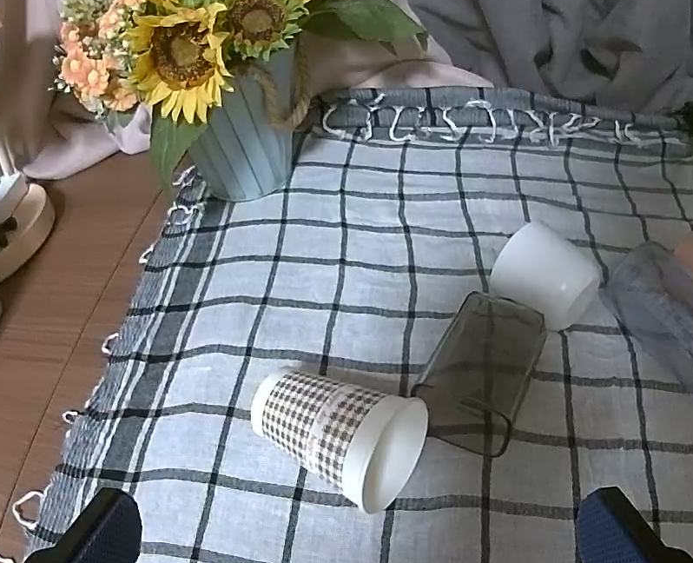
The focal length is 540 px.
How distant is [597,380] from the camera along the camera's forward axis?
357 millimetres

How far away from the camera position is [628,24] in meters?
0.453

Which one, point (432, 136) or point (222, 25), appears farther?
point (432, 136)

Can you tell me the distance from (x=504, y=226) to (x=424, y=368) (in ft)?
0.601

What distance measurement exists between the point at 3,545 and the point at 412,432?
1.036 ft

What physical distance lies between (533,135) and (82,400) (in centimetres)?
54.5

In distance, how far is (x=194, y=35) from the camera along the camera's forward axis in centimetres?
35.6

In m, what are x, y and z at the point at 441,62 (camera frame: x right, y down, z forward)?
(0.115, -0.273, 0.616)

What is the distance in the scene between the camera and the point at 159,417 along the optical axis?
0.370m

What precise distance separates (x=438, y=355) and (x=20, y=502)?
1.121ft

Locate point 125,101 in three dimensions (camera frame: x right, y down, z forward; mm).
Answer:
(-174, -146, 382)

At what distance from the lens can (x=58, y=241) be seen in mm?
558

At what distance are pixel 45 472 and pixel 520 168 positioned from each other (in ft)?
1.774

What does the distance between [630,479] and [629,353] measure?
10.9 centimetres

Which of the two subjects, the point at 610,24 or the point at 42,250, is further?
the point at 42,250

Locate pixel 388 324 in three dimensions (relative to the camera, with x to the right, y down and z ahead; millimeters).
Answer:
(33, 33, 411)

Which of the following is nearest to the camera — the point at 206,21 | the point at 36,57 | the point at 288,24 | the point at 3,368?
the point at 206,21

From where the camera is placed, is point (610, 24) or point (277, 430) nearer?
point (277, 430)

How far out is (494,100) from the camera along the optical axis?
585 mm

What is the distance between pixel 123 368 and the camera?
403 millimetres

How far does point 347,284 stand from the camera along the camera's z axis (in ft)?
1.469

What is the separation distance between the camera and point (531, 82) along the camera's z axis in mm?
567

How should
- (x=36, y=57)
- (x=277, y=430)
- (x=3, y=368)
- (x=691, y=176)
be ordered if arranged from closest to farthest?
(x=277, y=430) → (x=3, y=368) → (x=691, y=176) → (x=36, y=57)
